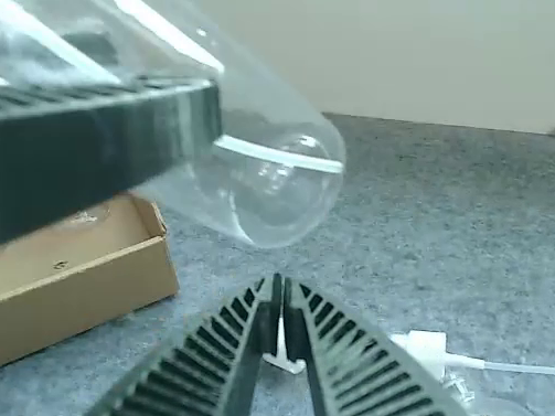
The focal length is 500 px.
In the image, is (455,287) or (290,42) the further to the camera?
(290,42)

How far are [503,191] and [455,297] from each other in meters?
0.11

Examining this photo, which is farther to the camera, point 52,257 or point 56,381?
point 52,257

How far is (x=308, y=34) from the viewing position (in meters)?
0.44

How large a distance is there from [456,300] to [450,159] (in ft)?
0.50

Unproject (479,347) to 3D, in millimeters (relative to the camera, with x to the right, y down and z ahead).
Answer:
(100, 69, 242)

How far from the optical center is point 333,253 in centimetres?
31.1

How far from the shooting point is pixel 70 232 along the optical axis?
0.36 m

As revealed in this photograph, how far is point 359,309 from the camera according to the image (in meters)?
0.27

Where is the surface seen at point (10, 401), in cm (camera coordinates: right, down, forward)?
(-12.7, 9.2, 25.2)

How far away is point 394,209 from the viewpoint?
34.1cm

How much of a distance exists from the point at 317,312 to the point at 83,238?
27.8 centimetres

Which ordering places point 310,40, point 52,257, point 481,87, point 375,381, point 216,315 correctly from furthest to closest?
point 310,40 → point 481,87 → point 52,257 → point 216,315 → point 375,381

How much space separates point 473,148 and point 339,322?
33.0cm

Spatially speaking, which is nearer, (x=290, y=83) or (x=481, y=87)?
(x=481, y=87)

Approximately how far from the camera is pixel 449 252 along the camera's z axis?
0.982 ft

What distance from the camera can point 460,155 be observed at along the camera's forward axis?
388 millimetres

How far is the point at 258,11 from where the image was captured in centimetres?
45.2

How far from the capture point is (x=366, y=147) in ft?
1.36

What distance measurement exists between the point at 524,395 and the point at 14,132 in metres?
0.23

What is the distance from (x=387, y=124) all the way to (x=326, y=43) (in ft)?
0.30

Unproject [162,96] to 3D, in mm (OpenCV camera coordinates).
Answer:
(-17, -17, 75)

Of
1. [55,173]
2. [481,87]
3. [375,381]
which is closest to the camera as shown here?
[55,173]
